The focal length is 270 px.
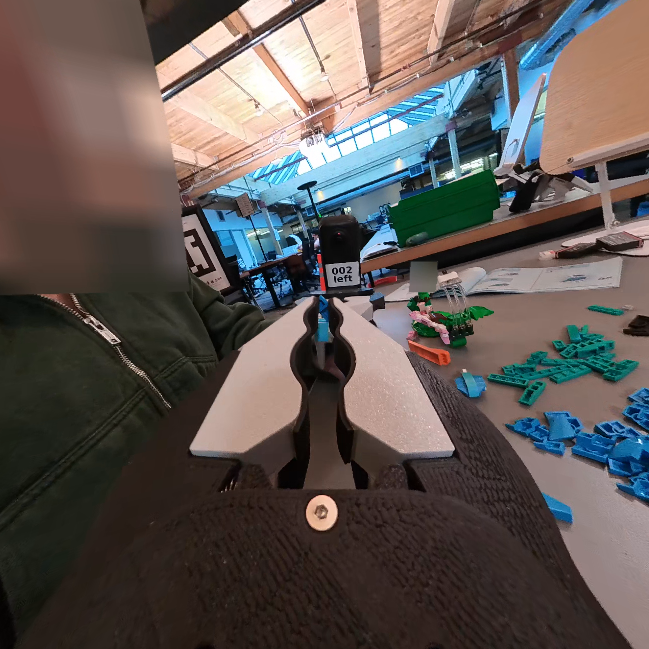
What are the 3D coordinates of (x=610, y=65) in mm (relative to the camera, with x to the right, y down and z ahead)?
(488, -443, 465)

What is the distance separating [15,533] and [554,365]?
415 millimetres

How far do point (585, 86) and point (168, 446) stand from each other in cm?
81.8

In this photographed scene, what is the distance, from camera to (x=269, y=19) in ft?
9.288

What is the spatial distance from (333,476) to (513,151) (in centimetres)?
111.8

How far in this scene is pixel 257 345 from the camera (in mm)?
100

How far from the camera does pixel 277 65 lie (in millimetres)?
3989

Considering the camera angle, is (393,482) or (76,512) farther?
(76,512)

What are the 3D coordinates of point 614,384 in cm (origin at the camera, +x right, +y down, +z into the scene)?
(23.3, 4.8, 21.9)

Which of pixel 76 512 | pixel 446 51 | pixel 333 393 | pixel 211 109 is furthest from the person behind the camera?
pixel 446 51

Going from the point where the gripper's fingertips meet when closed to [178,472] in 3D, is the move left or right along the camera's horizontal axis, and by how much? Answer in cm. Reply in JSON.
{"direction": "left", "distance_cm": 3.2}

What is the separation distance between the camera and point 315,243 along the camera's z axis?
4997mm

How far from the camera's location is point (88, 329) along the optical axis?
9.61 inches

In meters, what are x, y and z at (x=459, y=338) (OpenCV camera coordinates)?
(0.161, 0.016, 0.325)

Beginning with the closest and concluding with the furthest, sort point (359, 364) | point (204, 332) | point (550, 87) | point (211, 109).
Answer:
point (359, 364) → point (204, 332) → point (550, 87) → point (211, 109)

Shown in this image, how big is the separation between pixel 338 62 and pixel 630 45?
213.45 inches

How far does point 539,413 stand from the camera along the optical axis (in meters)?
0.216

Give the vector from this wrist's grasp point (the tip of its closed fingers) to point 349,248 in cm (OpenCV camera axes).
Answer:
(2.9, -7.4, 15.9)

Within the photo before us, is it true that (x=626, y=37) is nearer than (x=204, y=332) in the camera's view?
No

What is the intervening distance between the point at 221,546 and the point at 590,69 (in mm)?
830

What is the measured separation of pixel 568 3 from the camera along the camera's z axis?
13.156 ft

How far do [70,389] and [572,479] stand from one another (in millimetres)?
348

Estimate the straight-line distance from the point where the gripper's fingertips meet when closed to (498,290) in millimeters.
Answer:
423

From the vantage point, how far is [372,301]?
0.788 ft

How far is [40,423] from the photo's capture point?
183 mm

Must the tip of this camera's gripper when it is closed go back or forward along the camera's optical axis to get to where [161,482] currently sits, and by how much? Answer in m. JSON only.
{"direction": "back", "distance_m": 0.095}

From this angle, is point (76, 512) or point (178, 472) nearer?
point (178, 472)
